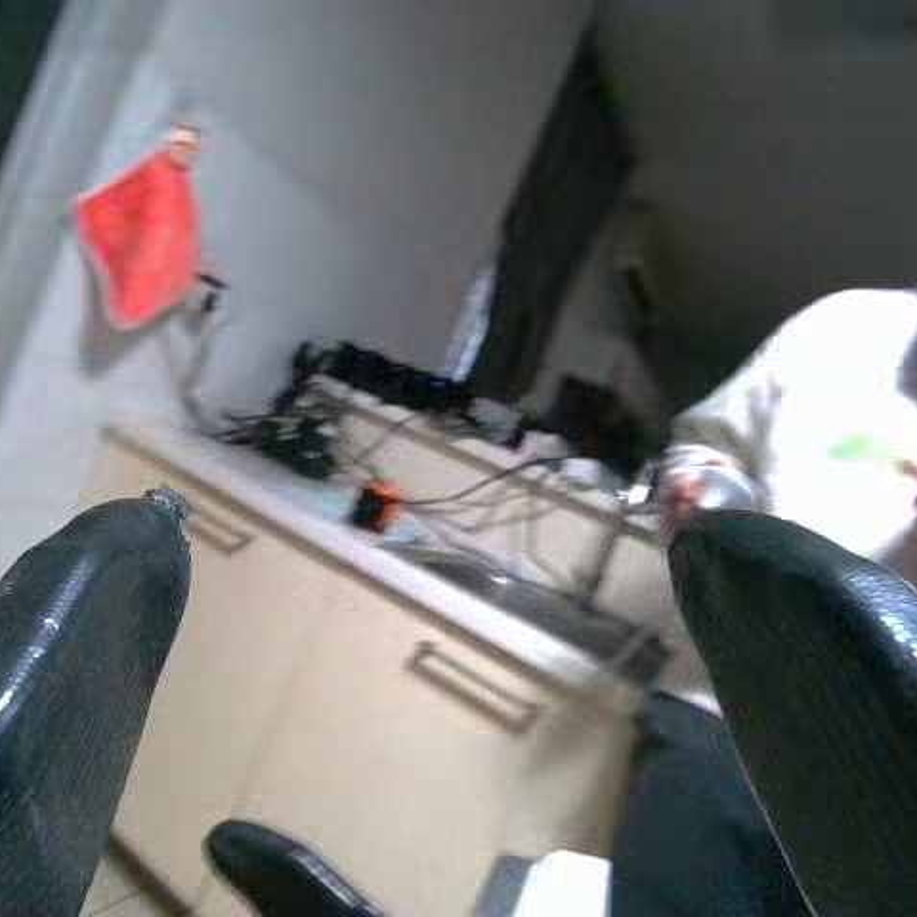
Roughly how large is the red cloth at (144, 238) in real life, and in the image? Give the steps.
True size ≈ 20.1 cm
Endpoints: (124, 173), (166, 308)
Size in pixels = sqrt((166 - 124)^2 + (308 - 173)^2) = 141 px
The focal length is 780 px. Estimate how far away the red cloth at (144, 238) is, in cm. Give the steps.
Distance = focal length * true size / size in pixels = 780 * 20.1 / 141 = 111.2 cm
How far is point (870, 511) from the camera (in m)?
0.85
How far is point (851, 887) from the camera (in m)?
0.07
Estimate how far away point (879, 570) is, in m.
0.07
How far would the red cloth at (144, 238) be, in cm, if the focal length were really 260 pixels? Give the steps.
Distance = focal length * true size / size in pixels = 260 * 20.1 / 141 = 37.1 cm
